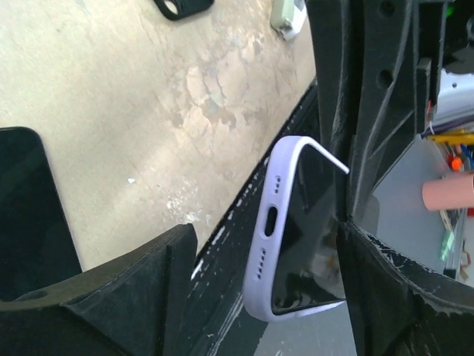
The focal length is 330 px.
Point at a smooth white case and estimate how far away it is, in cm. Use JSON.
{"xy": [283, 158], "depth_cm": 12.6}
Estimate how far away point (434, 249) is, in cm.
71.1
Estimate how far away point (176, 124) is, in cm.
34.2
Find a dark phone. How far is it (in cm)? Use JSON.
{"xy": [308, 286], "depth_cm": 15.0}
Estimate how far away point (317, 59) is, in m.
0.182
